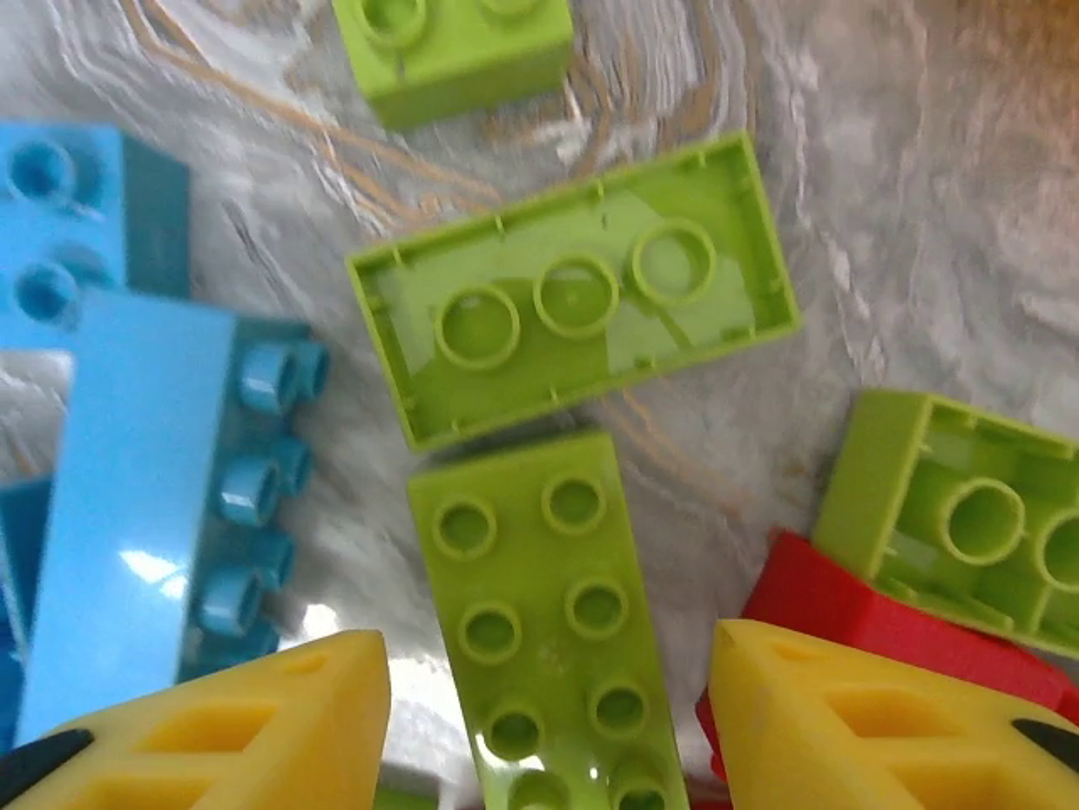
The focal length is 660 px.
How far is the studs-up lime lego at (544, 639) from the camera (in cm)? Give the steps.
True size ≈ 3.1 cm
Edge pixels: (449, 660), (650, 616)
Size in the image = √((650 − 449)² + (660 − 616)²) = 206 px
Distance from the camera = focal length × true size / size in the image = 660 × 3.1 / 206 = 9.9 cm
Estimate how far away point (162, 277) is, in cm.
10.2
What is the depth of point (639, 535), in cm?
11.8
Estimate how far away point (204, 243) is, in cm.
11.1
